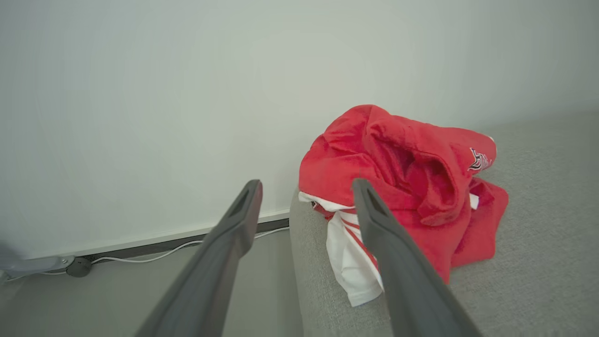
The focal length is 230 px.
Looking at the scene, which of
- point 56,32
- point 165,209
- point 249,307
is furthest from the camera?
point 165,209

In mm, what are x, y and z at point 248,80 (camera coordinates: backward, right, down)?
(-443, -97, -167)

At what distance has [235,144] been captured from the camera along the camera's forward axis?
20.24 inches

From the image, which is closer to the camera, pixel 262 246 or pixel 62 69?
pixel 62 69

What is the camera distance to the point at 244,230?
0.087m

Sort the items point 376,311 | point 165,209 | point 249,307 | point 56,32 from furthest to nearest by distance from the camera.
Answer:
1. point 165,209
2. point 249,307
3. point 56,32
4. point 376,311

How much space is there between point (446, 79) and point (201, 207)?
0.645 metres

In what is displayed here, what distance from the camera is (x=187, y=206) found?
59.0 centimetres

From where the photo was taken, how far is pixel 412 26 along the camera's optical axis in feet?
1.361

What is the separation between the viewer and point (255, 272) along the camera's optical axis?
56.0cm

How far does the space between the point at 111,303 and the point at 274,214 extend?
1.475 feet

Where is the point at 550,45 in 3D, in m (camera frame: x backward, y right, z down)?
(-0.465, 0.542, -0.262)

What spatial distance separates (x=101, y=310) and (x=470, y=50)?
3.293ft

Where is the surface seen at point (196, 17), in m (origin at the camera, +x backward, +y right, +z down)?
(-0.374, -0.169, -0.247)

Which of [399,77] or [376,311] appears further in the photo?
[399,77]

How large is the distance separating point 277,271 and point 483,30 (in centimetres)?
66.8

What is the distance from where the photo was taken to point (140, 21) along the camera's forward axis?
0.366m

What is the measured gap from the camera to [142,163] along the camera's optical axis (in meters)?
0.506

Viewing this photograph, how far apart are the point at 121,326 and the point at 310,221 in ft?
1.764

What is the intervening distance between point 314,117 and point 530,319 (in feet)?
1.419

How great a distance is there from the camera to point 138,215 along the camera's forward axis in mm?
582

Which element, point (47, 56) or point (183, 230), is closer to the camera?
point (47, 56)

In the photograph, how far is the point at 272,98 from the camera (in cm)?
46.9
